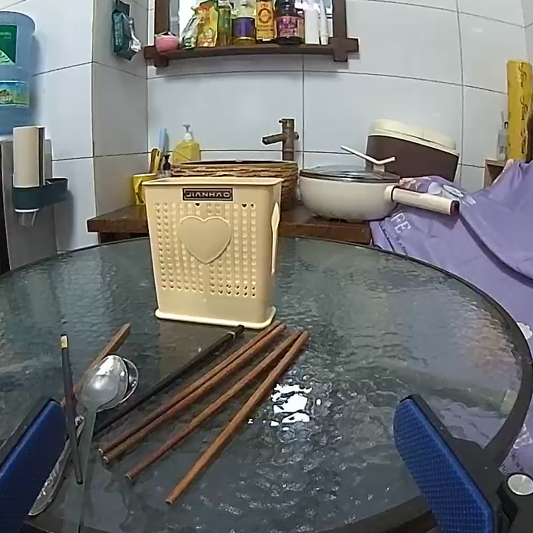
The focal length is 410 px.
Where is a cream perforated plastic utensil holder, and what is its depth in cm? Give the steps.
Pixel: (215, 264)
Edge pixels: (150, 247), (277, 253)
Apparent size = √((277 - 150)² + (253 - 247)²) = 127 px
Real size ≈ 13.8 cm
Distance = focal length × real size / apparent size = 410 × 13.8 / 127 = 44.6 cm
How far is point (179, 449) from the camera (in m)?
0.26
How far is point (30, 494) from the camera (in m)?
0.08
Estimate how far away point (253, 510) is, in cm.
20.9
